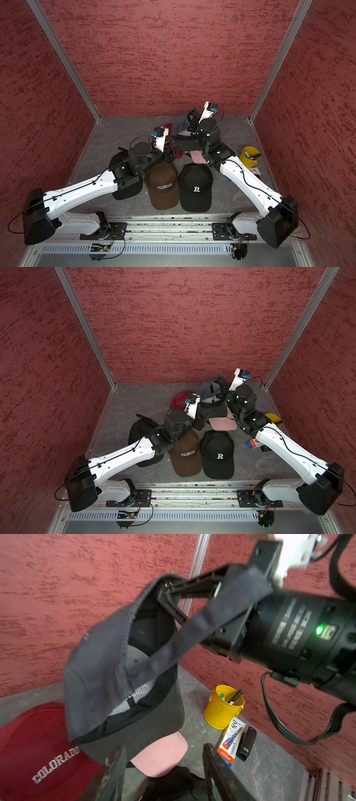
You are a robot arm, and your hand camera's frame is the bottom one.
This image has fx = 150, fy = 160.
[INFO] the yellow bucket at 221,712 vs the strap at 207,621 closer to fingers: The strap
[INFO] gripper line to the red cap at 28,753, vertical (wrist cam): Down 16 cm
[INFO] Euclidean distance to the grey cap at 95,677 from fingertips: 16 cm
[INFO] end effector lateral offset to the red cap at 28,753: Left 24 cm
